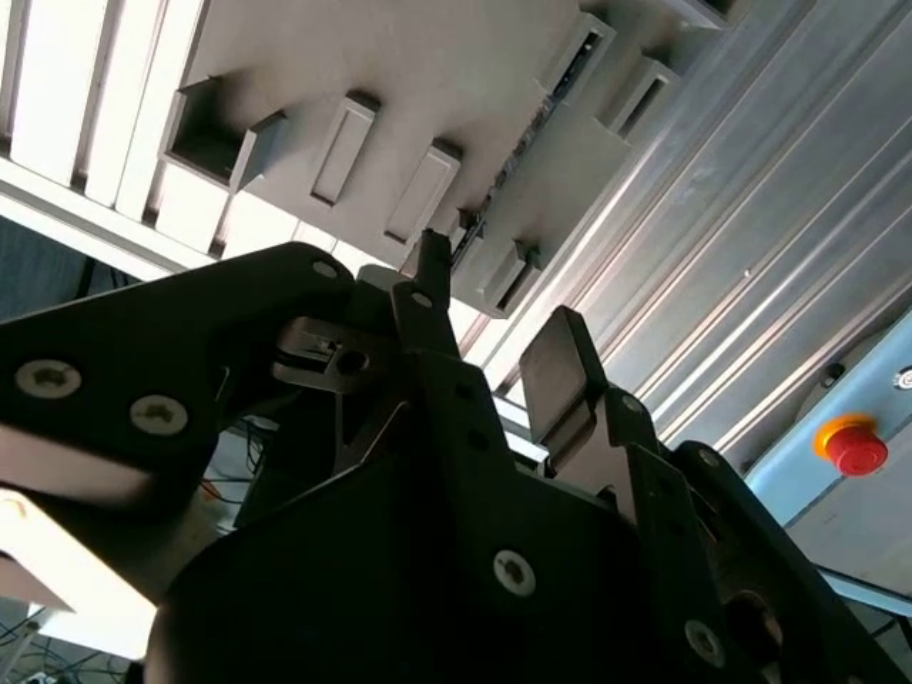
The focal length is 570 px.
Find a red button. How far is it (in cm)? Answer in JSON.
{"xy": [855, 443], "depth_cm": 32.2}
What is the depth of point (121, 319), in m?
0.08
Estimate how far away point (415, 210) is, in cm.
29.8
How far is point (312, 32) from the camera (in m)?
0.26
